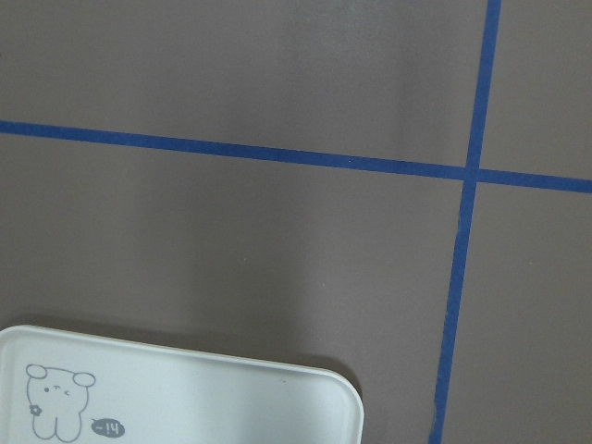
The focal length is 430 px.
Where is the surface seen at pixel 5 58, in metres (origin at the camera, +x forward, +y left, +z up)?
(0.342, 0.234, 0.130)

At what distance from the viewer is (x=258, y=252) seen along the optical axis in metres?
0.34

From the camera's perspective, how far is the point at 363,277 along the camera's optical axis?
13.24 inches

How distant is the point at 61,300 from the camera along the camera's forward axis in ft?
1.16

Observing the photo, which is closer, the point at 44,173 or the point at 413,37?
the point at 413,37

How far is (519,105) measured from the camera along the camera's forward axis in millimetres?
320

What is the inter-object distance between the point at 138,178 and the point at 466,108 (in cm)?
26.1

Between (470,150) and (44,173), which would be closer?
(470,150)

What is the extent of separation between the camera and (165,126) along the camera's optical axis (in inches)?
13.29

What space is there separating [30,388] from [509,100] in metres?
0.45

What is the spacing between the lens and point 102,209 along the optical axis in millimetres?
345

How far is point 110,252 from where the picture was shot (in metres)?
0.35

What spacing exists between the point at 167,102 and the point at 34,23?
0.12m

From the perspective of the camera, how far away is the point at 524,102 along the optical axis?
1.050 feet

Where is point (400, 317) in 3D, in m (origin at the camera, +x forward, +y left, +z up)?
(0.337, -0.082, -0.077)

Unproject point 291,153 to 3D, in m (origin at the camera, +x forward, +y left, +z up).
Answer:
(0.333, 0.003, 0.053)

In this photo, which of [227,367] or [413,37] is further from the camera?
[227,367]

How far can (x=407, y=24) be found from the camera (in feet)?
1.05

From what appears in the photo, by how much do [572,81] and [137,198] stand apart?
1.132 feet

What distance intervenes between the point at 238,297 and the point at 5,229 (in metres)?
0.20

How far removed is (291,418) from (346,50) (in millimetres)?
293
